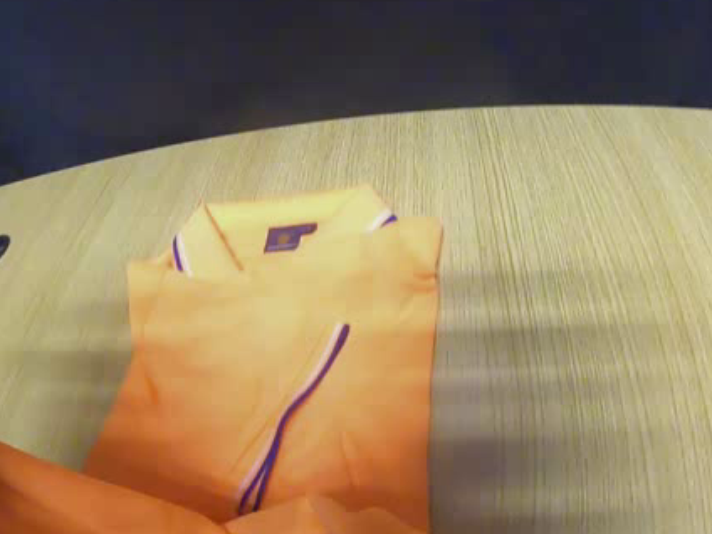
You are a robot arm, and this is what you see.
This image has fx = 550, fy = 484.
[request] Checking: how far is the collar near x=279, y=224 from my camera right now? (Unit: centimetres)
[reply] 43.0 centimeters
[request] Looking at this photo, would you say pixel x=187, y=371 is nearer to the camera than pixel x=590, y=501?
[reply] no
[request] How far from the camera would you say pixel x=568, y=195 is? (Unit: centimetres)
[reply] 39.8 centimeters
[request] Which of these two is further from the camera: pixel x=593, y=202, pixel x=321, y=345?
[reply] pixel x=593, y=202
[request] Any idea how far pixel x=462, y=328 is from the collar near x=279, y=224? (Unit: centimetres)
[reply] 18.4 centimeters
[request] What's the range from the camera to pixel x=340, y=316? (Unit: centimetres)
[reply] 34.3 centimeters
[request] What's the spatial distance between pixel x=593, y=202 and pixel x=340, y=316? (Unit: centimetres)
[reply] 21.9 centimeters
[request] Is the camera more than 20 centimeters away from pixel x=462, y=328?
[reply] yes
